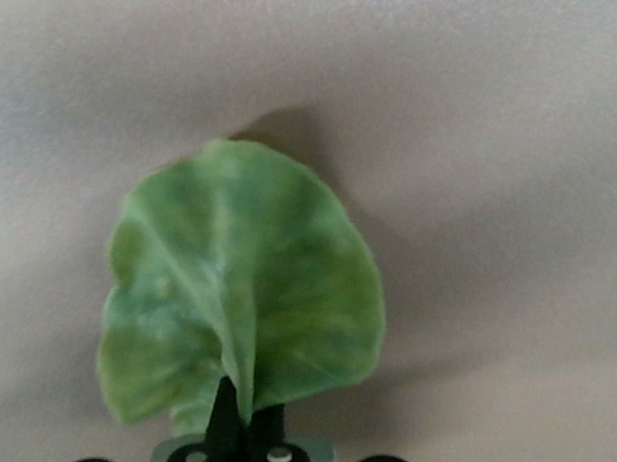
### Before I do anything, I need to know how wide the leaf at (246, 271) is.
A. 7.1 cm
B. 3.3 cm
A.

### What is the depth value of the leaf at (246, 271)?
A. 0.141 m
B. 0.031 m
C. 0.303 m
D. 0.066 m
A.

